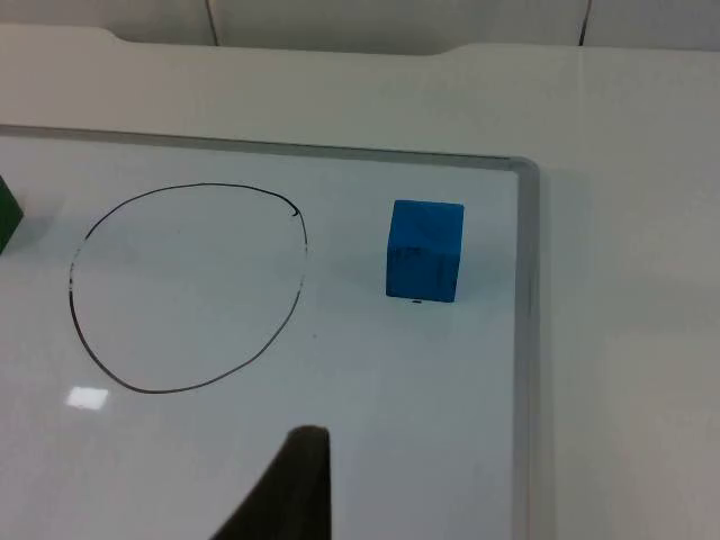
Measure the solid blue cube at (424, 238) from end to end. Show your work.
True size ≈ 6.7 cm
Edge pixels: (419, 298), (428, 203)
Size in pixels = √((428 - 419)² + (298 - 203)²) = 95 px
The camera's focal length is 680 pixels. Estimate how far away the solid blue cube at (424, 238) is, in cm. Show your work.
Distance from the camera = focal length × true size / size in pixels = 680 × 6.7 / 95 = 48.0 cm
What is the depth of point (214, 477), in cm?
40.6
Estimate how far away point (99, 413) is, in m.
0.440
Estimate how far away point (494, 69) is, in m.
0.682
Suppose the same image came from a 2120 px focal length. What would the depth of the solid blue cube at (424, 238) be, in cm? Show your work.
Distance from the camera = focal length × true size / size in pixels = 2120 × 6.7 / 95 = 149.5 cm
